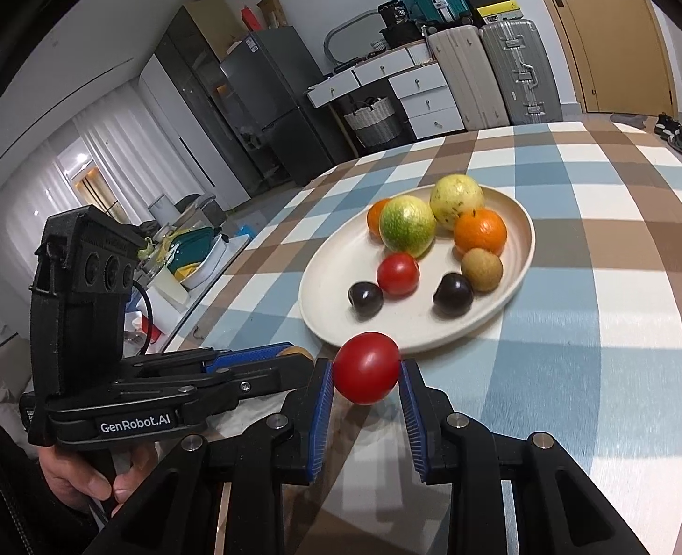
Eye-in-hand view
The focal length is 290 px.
The red tomato near column 366, row 367 lies at roughly 0.4 ft from the camera.
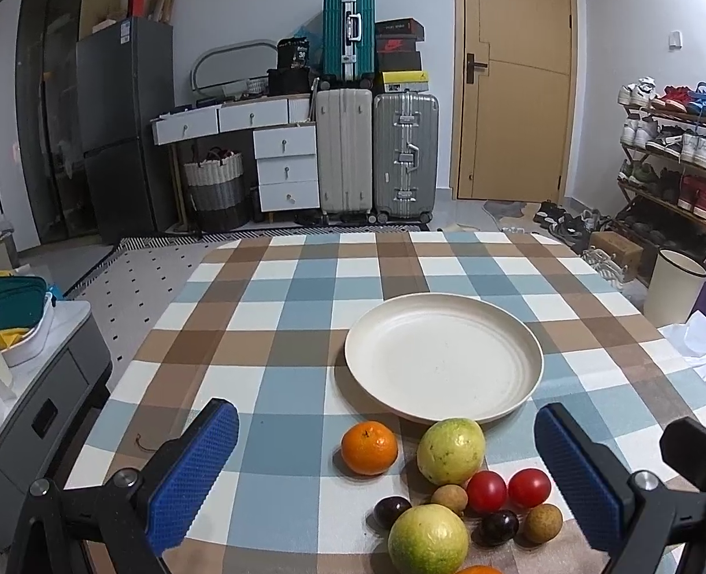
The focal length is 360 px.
The cream plate near column 442, row 357 lies at roughly 1.3 ft from the camera.
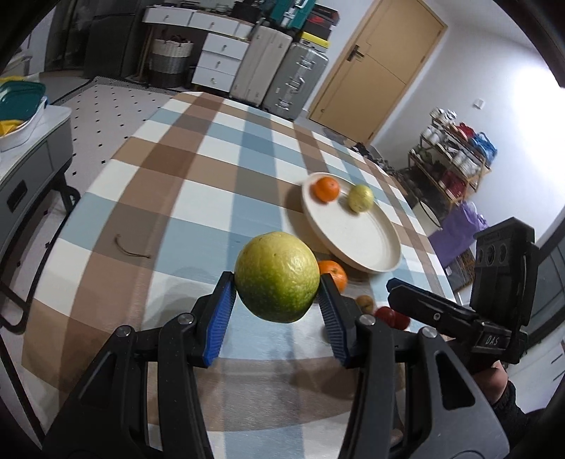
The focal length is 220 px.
The checked tabletop near column 184, row 198 lies at roughly 0.8 ft from the camera.
